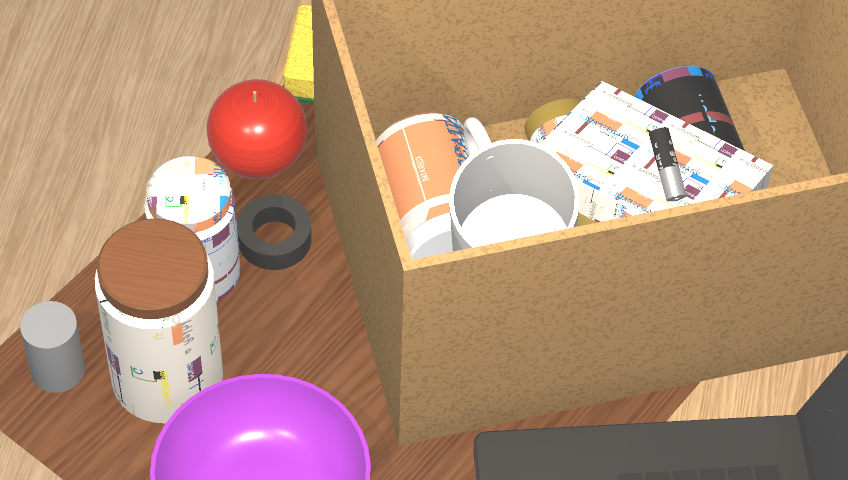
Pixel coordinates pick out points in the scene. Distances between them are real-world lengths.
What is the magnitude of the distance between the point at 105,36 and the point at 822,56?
4.163ft

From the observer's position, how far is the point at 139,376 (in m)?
1.552

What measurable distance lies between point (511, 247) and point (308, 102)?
38.0 centimetres

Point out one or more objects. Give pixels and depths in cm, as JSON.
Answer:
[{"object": "cylinder", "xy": [52, 346], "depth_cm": 157.1}]

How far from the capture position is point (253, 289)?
1.671 m

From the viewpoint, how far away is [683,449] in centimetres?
159.1

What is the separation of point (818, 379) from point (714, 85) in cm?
23.6

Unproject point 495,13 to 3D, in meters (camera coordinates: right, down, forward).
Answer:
(0.051, -0.162, 1.647)

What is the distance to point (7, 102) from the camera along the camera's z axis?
106.82 inches

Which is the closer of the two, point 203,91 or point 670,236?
point 670,236

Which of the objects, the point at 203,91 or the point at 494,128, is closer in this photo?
the point at 494,128

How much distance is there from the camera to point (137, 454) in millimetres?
1593

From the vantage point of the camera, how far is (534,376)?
1.569 metres

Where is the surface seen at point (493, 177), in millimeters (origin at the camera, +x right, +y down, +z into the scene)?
(48, -43, 1584)

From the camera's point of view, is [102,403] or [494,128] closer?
[102,403]

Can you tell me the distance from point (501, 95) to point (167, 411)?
0.356 meters

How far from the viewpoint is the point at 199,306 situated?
4.947 feet

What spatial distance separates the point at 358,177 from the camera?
1537 millimetres
